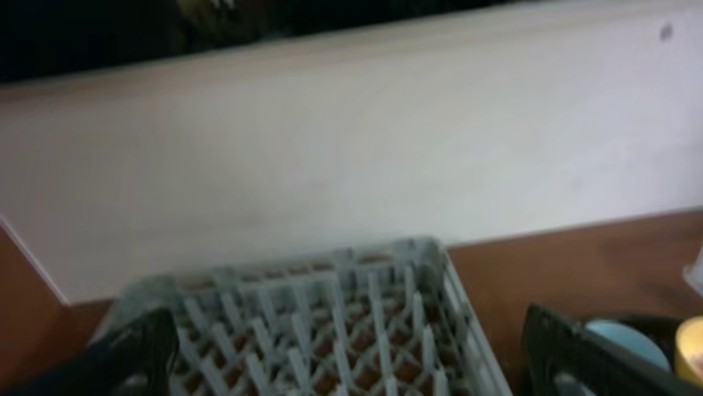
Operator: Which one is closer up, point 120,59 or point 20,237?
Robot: point 120,59
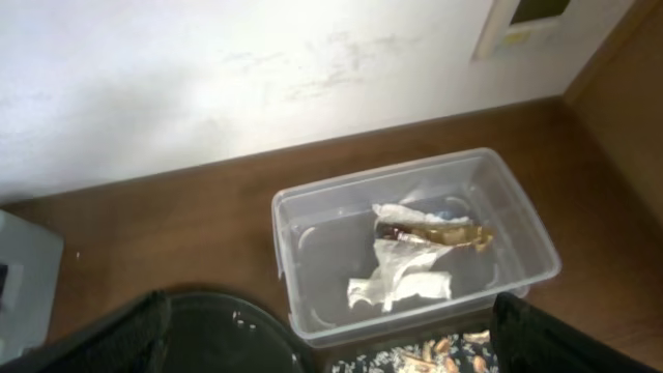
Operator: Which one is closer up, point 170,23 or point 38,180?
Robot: point 170,23
